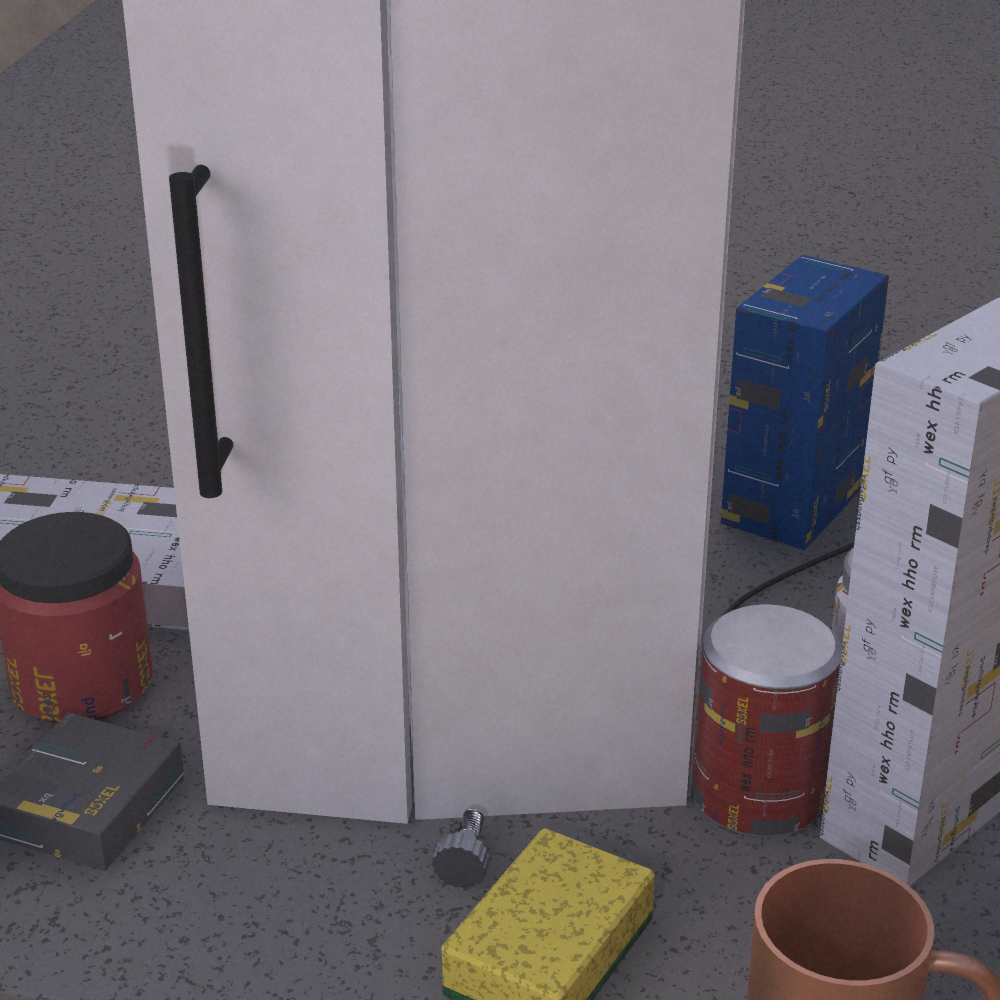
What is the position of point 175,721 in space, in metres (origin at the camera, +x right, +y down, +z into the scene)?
(-0.194, 0.132, 1.116)

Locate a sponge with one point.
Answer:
(549, 925)

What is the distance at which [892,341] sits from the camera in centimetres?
154.8

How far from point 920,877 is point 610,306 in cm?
35.9

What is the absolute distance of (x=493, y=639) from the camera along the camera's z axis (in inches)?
38.64

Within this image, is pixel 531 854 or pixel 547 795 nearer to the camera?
pixel 531 854

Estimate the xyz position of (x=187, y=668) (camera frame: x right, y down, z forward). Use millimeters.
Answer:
(-194, 105, 1161)

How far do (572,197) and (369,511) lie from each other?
190mm

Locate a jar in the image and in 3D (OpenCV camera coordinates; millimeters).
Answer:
(73, 617), at (-244, 67, 1069)

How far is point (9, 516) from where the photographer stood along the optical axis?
1.250 meters

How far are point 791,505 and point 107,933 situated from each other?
546 mm

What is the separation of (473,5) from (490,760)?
0.417 metres

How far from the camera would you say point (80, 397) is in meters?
1.464

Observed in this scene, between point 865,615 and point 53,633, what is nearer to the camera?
point 865,615

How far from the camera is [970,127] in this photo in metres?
1.979

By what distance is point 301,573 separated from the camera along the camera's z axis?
3.136 feet

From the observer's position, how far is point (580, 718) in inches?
39.90

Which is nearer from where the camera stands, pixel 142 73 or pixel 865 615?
pixel 142 73

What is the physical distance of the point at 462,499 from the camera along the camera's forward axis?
3.068ft
